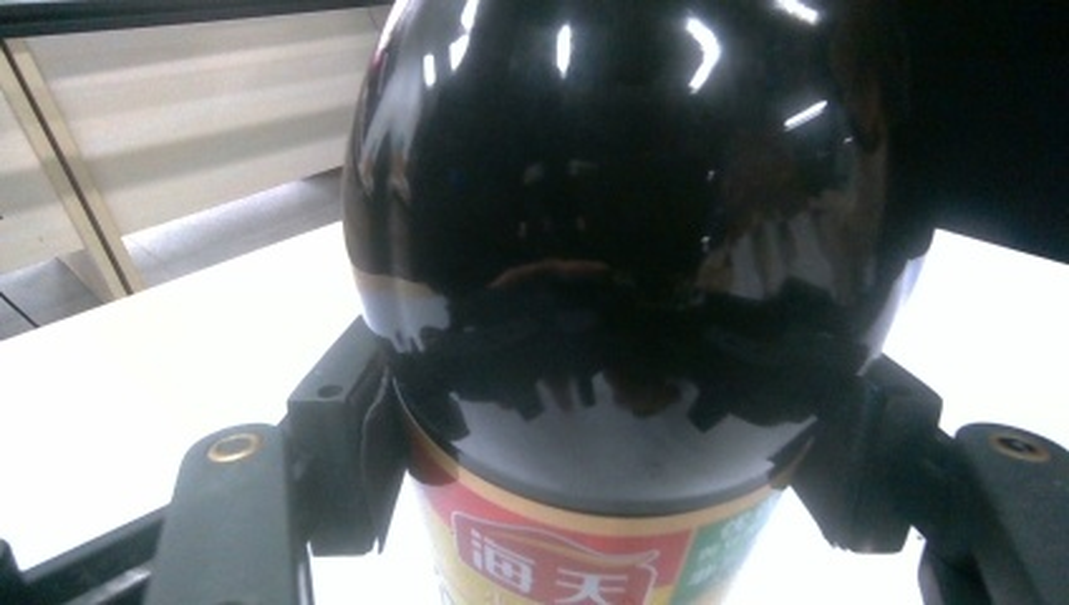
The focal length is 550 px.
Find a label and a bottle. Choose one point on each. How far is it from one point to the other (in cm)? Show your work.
Label: at (525, 550), depth ≈ 7.3 cm
Bottle: at (636, 240), depth ≈ 4.7 cm
Difference in the image plane ≈ 4.0 cm
Depth difference = 7.3 − 4.7 = 2.6 cm
Straight-line distance = √(difference in the image plane² + depth difference²) = √(4.0² + 2.6²) = 4.8 cm
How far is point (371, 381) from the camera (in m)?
0.078
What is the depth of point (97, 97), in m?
1.059
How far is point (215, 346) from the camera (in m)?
0.270
